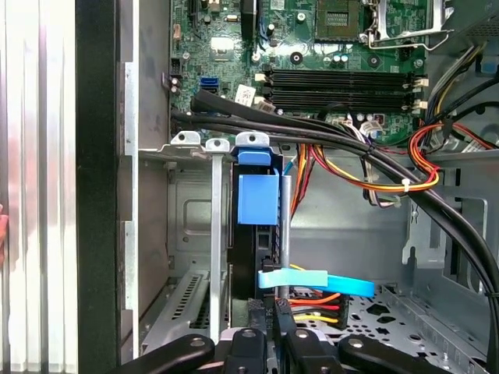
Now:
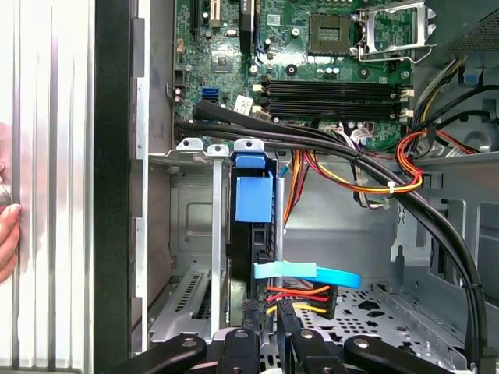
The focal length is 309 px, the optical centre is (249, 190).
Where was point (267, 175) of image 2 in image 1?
[273, 173]
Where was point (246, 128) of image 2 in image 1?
[248, 121]
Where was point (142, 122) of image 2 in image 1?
[131, 114]
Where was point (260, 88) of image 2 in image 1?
[262, 77]
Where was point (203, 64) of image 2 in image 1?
[202, 51]
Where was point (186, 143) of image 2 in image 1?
[182, 137]
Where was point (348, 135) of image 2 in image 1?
[358, 128]
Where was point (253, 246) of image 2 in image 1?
[257, 251]
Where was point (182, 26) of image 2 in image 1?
[179, 11]
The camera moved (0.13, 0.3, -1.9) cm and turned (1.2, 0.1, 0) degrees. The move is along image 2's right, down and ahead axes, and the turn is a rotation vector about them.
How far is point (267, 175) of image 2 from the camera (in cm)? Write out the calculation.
Match in image 1: (273, 173)
Lens distortion: small
With the camera's turn undone = (273, 173) rotated by (-1.2, -0.1, 0) degrees = (272, 179)
Shift in x = 272 - 267 = 5 px, too small to triangulate
Depth by eye: about 18.5 cm
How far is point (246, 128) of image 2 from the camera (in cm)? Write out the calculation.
Match in image 1: (248, 121)
Lens distortion: small
With the camera's turn undone = (248, 121) rotated by (-1.2, -0.1, 0) degrees = (247, 128)
Shift in x = 247 - 246 = 1 px, too small to triangulate
Depth by eye: about 24.8 cm
